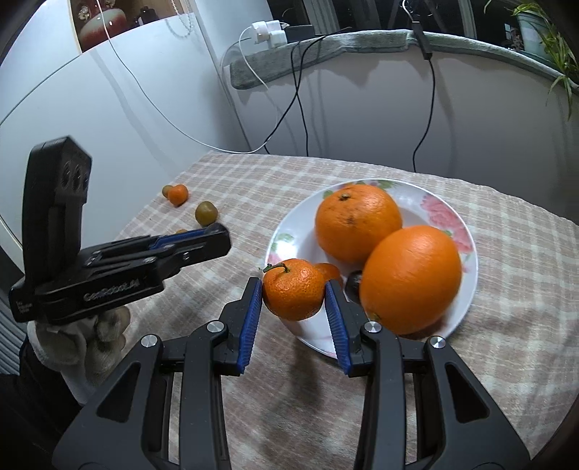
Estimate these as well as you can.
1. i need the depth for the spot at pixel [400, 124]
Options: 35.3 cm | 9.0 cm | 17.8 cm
35.3 cm
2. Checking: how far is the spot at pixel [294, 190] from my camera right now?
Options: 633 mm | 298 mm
298 mm
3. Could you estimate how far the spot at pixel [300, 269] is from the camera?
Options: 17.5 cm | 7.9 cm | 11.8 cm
11.8 cm
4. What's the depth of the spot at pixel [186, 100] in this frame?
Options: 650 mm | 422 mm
422 mm
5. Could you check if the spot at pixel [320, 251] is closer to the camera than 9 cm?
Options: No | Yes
No
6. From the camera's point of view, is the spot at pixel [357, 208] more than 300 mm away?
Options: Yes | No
No
